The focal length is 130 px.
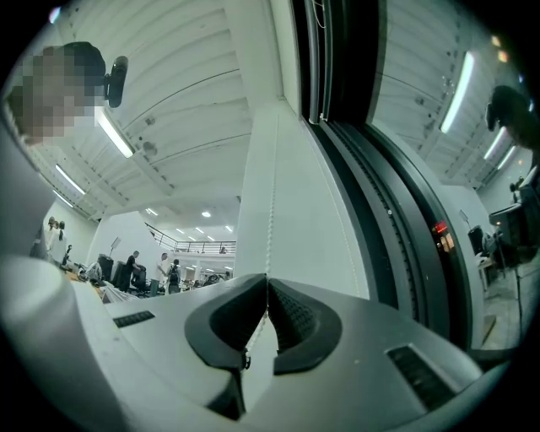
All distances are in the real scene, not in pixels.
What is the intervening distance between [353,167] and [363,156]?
0.117 ft

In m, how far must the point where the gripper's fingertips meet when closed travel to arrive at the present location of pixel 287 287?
0.032

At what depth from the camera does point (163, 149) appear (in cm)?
137.3

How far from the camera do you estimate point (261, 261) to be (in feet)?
0.737

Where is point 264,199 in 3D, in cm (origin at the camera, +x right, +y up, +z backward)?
(-0.5, 3.6, -29.6)

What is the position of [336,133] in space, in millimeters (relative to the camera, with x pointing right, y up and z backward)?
(199, 233, -301)

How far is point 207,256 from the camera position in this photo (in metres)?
5.033

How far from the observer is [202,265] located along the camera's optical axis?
501.0cm

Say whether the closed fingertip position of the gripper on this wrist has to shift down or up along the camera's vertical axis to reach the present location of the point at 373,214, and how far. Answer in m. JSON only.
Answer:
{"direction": "up", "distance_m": 0.054}

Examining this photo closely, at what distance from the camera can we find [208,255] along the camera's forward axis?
5.032 meters

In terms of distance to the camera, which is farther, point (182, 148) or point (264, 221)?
point (182, 148)

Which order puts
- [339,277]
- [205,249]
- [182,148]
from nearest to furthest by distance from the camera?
[339,277] → [182,148] → [205,249]

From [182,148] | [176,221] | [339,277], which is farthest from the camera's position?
[176,221]

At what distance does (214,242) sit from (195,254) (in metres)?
1.169

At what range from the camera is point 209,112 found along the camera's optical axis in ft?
3.541

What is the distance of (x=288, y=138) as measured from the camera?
428 millimetres

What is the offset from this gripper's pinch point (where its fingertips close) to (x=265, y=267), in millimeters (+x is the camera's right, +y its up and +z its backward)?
(5, -40, -112)

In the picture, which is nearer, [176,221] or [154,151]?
[154,151]

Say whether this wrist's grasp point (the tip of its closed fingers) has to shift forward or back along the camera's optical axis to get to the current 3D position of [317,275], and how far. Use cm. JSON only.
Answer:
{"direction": "forward", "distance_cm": 8.6}

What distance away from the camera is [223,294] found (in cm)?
6.9

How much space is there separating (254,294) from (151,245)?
5.890 meters

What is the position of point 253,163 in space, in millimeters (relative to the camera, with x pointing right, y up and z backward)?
(-40, 160, -375)

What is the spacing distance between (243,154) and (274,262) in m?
1.665

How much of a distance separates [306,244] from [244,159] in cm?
169.8

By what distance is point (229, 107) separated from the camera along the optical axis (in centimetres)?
106.3

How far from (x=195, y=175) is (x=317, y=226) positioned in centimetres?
213.9

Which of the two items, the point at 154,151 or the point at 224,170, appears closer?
the point at 154,151
